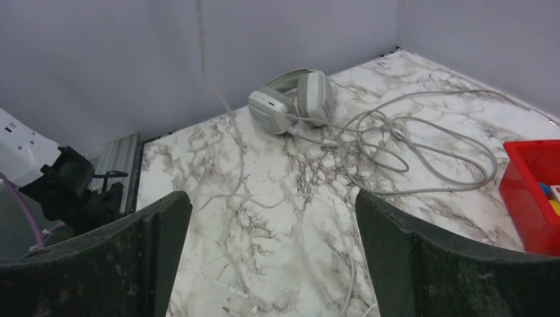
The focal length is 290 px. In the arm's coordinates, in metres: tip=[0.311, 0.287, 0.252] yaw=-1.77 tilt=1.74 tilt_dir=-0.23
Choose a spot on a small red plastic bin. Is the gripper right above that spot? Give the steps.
Small red plastic bin: pixel (539, 227)
Spot straight below the gripper: below the picture
Error right in the picture ≈ 0.240 m
Error up in the picture ≈ 0.077 m
Picture right, in the arm's axes = (cos(yaw), sin(yaw)) = (cos(-1.77), sin(-1.77)) = (-0.198, -0.980)
Picture up, in the arm's axes = (-sin(yaw), cos(yaw)) = (0.980, -0.198)
Move = error right × picture right + error up × picture up = 0.240 × (-0.198, -0.980) + 0.077 × (0.980, -0.198) = (0.028, -0.250) m
Target = tip + move = (0.311, 0.287) + (0.028, -0.250) = (0.339, 0.037) m
Distance to move = √(0.028² + (-0.250)²) = 0.252 m
Lined up (within 0.02 m)? 0.252 ≥ 0.02, so no
